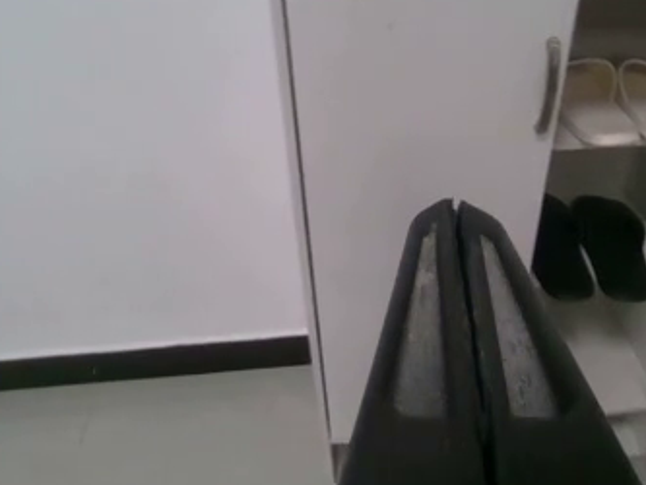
Measured in 3D, the distance from the surface at 387,154 to the surface at 187,156 is 394mm.
Of the surface at 103,132 and the surface at 138,328, the one farther from the camera is the surface at 138,328.
A string stretched from the surface at 103,132 to the surface at 272,429 would measure 524mm.
The estimated depth of the surface at 187,156 from the camera is 878mm.
Comparing the surface at 272,429 with the surface at 105,99, the object at greater depth is the surface at 272,429.
Between the surface at 387,154 and the surface at 633,379, the object deeper in the scene is the surface at 633,379.
The surface at 138,328 lies at a distance from the surface at 633,379 of about 788mm.
